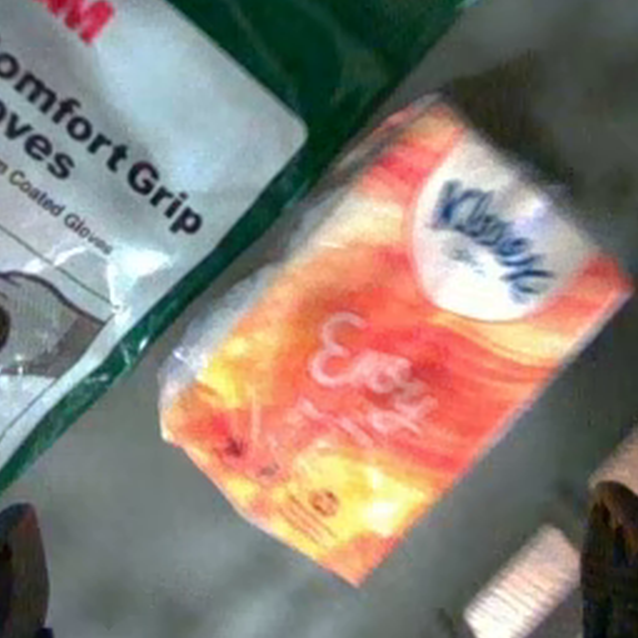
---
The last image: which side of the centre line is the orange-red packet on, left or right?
right
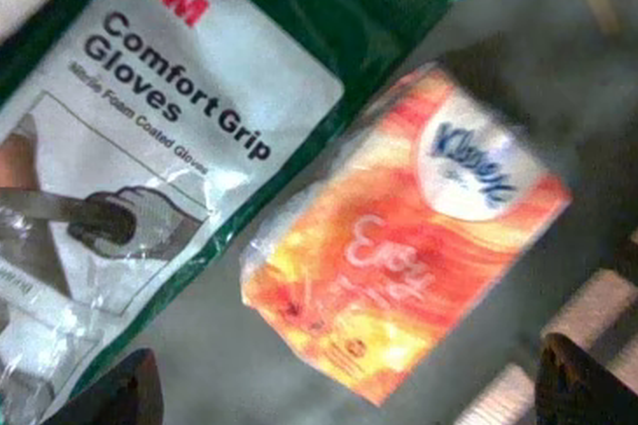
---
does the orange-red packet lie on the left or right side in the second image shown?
right
